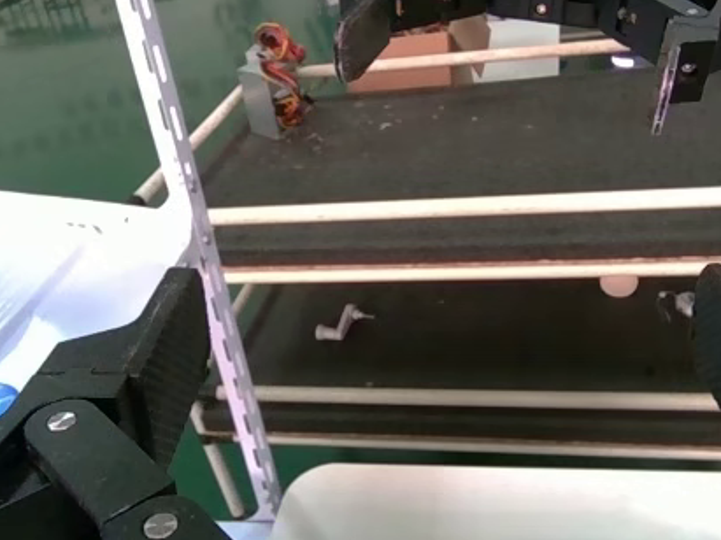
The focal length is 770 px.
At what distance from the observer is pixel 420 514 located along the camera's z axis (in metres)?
0.77

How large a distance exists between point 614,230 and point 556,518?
0.55 metres

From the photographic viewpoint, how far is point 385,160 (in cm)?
140.4

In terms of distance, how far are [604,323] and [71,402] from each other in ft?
5.35

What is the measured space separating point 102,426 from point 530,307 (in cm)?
165.2

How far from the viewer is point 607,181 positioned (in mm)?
1254

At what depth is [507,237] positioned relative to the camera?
121.4 cm

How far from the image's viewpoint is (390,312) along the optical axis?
68.09 inches

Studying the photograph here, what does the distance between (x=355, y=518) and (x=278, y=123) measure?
95.5 centimetres

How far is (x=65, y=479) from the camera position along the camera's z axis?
9.8cm

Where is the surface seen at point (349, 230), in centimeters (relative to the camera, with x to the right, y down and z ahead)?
(-1.5, -6.6, 126.4)

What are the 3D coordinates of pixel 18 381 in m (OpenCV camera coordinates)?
(-0.230, 0.075, 0.530)

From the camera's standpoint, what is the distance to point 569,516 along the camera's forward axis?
2.512ft

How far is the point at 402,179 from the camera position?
1337mm

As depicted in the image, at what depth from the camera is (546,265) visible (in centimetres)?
119.5

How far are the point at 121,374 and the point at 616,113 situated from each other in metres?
1.51

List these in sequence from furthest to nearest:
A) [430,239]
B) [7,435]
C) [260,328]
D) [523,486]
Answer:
[260,328], [430,239], [523,486], [7,435]

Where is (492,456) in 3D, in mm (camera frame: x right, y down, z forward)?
(251, 354, 1444)

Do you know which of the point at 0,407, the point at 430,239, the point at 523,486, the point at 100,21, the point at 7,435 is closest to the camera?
the point at 7,435

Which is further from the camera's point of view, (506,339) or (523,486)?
(506,339)

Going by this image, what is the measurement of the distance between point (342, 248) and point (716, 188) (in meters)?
0.59

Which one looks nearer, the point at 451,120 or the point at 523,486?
the point at 523,486
